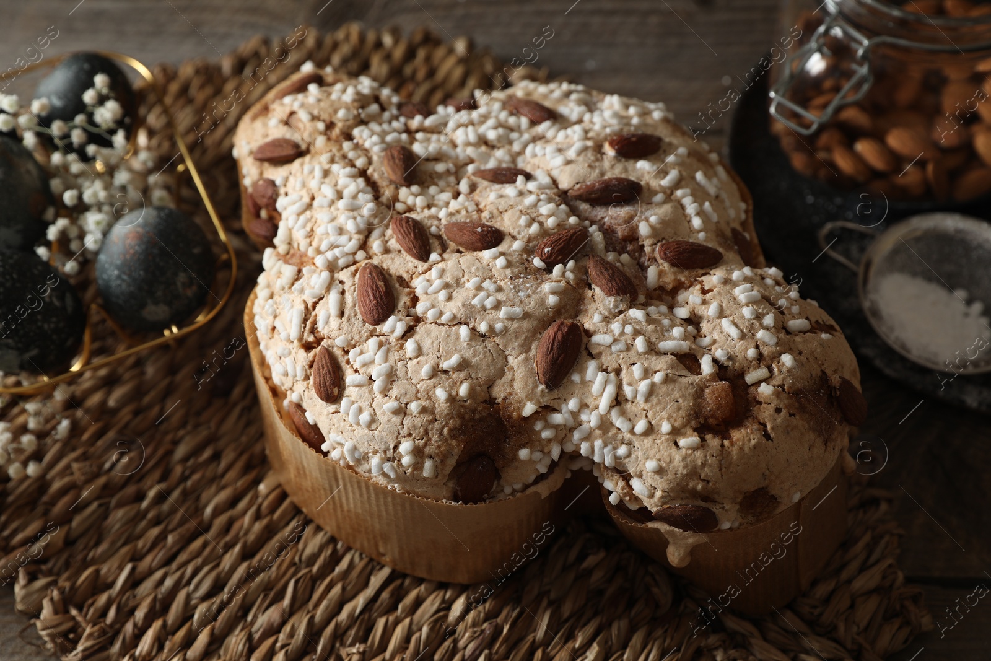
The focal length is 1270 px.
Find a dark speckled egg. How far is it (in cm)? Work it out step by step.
Position in the image: (153, 269)
Edge pixels: (130, 329), (176, 209)
Size in pixels = √((176 − 130)² + (329 − 209)²) = 129 px
True size ≈ 4.7 cm
Depth = focal length × true size ÷ size in pixels = 1270 × 4.7 ÷ 129 = 46.3 cm
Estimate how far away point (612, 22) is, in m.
0.605
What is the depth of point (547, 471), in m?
0.413
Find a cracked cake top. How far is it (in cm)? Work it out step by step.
Position in the image: (531, 303)
Edge pixels: (244, 184), (858, 422)
Size in pixels = √((858 − 244)² + (422 − 184)²) = 659 px
True size ≈ 21.5 cm
Depth = focal length × true size ÷ size in pixels = 1270 × 21.5 ÷ 659 = 41.4 cm
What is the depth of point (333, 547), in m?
0.452
